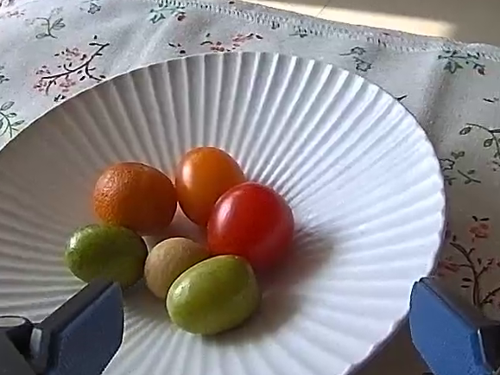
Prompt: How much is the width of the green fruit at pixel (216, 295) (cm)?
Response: 3.4

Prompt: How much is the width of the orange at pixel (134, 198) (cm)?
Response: 3.6

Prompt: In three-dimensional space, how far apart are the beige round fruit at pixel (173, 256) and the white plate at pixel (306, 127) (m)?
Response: 0.092

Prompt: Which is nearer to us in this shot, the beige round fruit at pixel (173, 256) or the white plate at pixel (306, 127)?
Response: beige round fruit

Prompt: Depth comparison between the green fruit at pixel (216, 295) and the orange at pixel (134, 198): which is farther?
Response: orange

